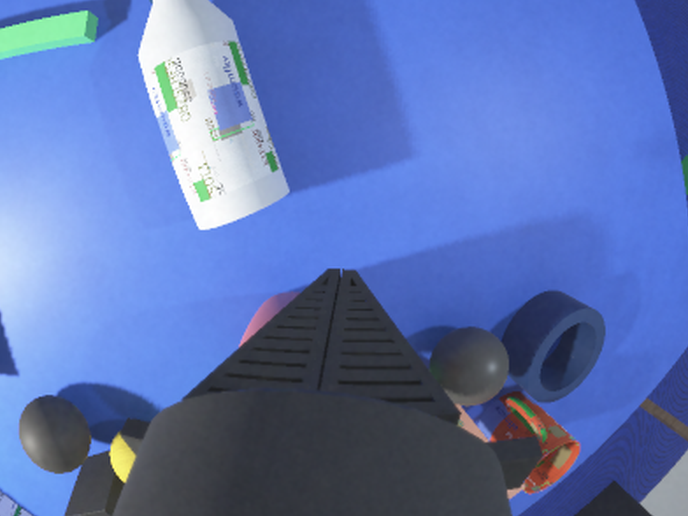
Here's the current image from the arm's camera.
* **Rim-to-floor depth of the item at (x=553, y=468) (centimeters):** 9.0
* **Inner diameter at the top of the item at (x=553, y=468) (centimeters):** 6.9
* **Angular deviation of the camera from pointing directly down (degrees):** 22
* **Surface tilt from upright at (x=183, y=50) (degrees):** 89
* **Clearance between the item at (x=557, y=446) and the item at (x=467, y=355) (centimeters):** 4.6
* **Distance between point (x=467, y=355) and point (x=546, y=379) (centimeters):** 14.4
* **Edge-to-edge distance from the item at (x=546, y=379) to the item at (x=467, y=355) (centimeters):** 2.4
